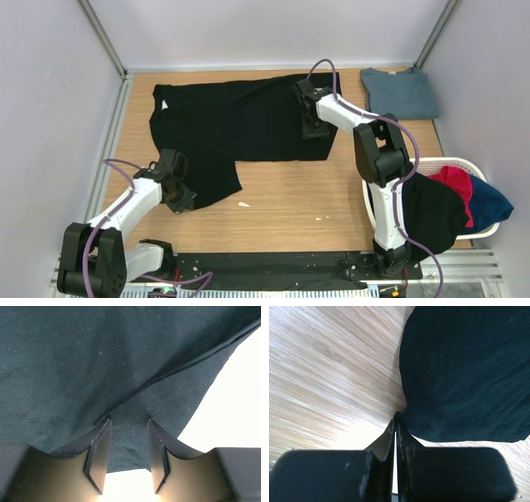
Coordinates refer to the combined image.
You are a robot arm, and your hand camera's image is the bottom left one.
Question: Tell me how far it is between the spot at (43, 383) and the black cloth located at (102, 359). Reply in plain English.
Answer: Roughly 51 millimetres in a straight line.

Question: Looking at this photo, what's the depth of the black cloth located at (102, 359)? Reply in plain English.
Answer: About 122 millimetres from the camera.

Question: What's the depth of the spot at (43, 383) in this frame? Reply in plain English.
Answer: The depth is 126 millimetres.

Question: What is the true 3D distance from the spot at (98, 343) to the spot at (57, 338)? Reply in plain English.
Answer: About 29 millimetres apart.

